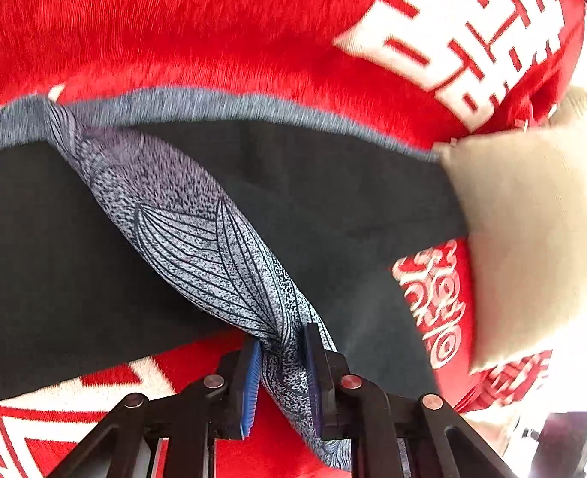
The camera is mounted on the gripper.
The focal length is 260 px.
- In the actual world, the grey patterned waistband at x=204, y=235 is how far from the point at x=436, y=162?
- The distance separating the grey patterned waistband at x=204, y=235 and the point at x=436, y=162 is roughly 13.4 inches.
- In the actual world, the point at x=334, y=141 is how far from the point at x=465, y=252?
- The distance separating the point at x=334, y=141 and the point at x=465, y=252 is roughly 9.7 inches.
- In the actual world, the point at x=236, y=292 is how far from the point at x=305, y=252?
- The distance separating the point at x=236, y=292 and the point at x=305, y=252 is roughly 2.8 inches.
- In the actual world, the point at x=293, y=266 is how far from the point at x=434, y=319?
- The distance separating the point at x=293, y=266 and the point at x=434, y=319 is roughly 7.9 inches.
